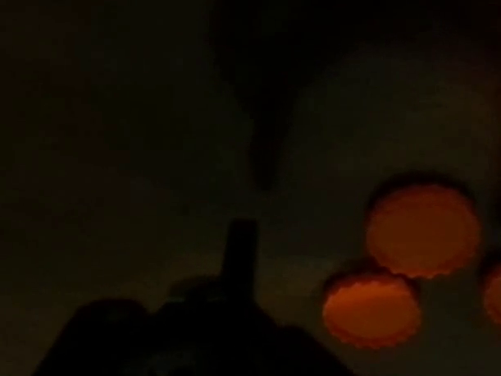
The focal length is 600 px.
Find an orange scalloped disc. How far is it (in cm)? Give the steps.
Location: (371, 308)
Edges: (322, 314), (419, 308)
Size in pixels = sqrt((419 - 322)^2 + (314 - 308)^2) = 97 px
True size: about 3.0 cm
Distance = focal length * true size / size in pixels = 600 * 3.0 / 97 = 18.6 cm
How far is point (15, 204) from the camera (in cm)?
18.6
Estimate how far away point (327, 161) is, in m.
0.160
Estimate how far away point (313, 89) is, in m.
0.147
